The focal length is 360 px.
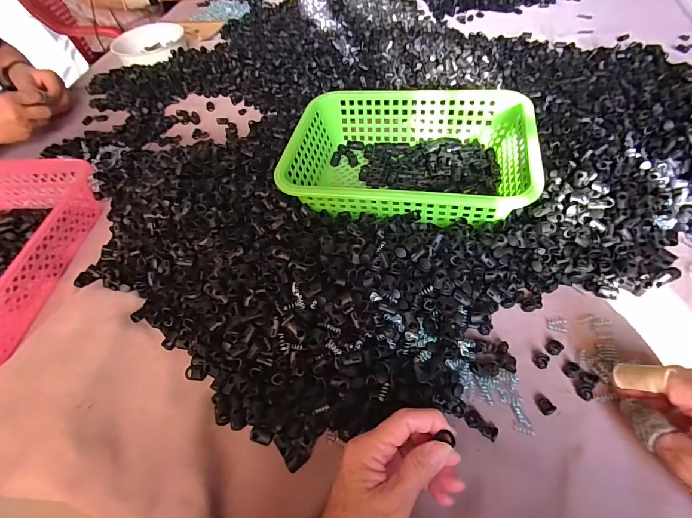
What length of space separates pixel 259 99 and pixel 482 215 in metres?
0.498

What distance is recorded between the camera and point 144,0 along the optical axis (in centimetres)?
119.8

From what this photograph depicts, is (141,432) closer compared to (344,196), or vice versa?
(141,432)

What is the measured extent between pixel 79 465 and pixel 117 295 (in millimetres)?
175

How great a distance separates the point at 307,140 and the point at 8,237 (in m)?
0.427

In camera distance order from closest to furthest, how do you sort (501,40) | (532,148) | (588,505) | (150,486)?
1. (588,505)
2. (150,486)
3. (532,148)
4. (501,40)

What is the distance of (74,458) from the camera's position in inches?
12.97

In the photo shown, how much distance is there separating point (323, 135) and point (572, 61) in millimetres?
498

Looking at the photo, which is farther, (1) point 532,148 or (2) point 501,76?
(2) point 501,76

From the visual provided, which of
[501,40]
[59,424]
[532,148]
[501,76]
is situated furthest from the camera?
[501,40]

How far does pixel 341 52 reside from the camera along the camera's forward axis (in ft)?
2.236

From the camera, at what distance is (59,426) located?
13.45 inches

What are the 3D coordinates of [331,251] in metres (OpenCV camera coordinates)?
(-0.015, -0.008, 0.375)

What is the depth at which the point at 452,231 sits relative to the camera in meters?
0.404

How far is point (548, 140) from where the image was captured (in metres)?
0.539

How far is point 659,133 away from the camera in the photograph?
1.610ft

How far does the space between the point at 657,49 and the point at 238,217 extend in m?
0.826

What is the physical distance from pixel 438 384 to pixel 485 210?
19.4 cm

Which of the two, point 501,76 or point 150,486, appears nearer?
point 150,486

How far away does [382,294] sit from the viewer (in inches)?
14.06

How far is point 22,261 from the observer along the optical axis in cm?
39.8

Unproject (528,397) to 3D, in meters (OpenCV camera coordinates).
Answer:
(0.165, 0.125, 0.328)

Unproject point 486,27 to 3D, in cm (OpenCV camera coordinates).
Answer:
(33.5, -55.0, 86.5)
